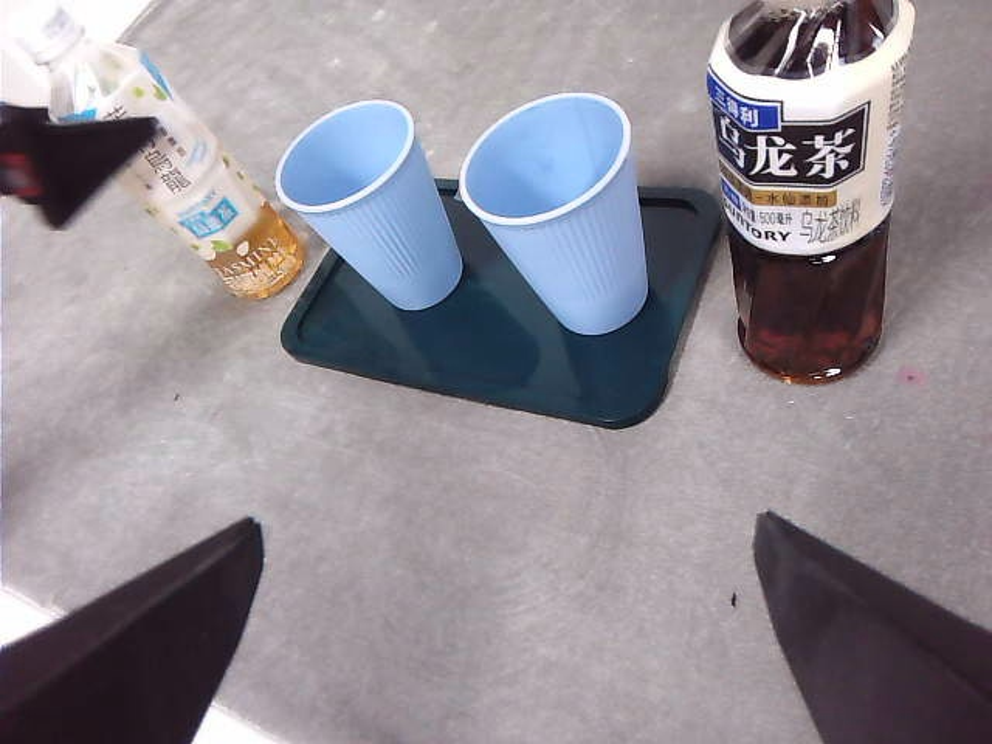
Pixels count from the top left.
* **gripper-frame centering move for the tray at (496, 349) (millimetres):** 7 left / 66 down
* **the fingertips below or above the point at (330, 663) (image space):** above
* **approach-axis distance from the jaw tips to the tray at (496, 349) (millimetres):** 284
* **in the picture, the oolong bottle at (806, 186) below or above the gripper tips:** above
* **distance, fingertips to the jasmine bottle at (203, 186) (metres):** 0.39
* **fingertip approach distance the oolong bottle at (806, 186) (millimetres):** 137
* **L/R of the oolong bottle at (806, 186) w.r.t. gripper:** right
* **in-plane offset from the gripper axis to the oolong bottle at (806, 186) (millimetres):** 99 right / 44 up
